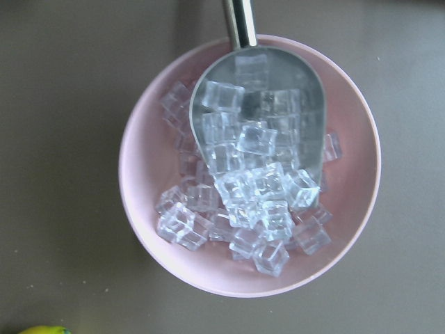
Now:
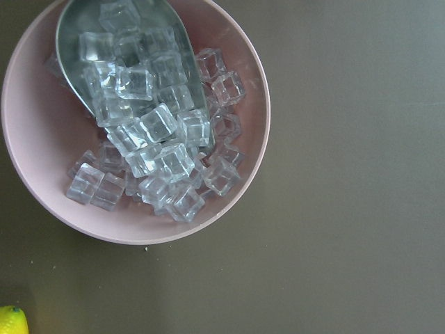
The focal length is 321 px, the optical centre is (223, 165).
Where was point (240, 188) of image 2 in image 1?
[334, 253]
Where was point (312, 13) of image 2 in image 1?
[396, 81]
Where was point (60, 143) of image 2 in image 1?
[151, 175]
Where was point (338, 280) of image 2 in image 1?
out of view
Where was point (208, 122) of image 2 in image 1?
[317, 187]
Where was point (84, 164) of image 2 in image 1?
[179, 204]
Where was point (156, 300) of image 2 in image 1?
out of view
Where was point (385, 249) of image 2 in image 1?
[422, 311]
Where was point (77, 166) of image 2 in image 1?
[167, 202]
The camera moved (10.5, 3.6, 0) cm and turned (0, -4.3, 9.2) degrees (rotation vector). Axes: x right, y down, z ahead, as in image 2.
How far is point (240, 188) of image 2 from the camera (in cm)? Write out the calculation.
In image 1: (334, 253)
Lens distortion: small
Without the rotation = (334, 253) rotated by (0, 4.3, -9.2) degrees = (375, 234)
Parallax in x = 375 − 240 = 135 px
Pixels from centre = 375 − 223 = 152 px
Depth = (focal length × move right − pixels from centre × move ahead) ÷ parallax = (321 × 10.5 − 152 × 0) ÷ 135 = (3370.5 − 0) ÷ 135 = 3370.5 ÷ 135 = 25.0 cm
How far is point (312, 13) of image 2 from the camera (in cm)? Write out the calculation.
In image 1: (396, 81)
Lens distortion: small
Without the rotation = (396, 81) rotated by (0, 4.3, -9.2) degrees = (412, 48)
Parallax in x = 412 − 312 = 100 px
Pixels from centre = 412 − 223 = 189 px
Depth = (focal length × move right − pixels from centre × move ahead) ÷ parallax = (321 × 10.5 − 189 × 0) ÷ 100 = (3370.5 − 0) ÷ 100 = 3370.5 ÷ 100 = 33.7 cm
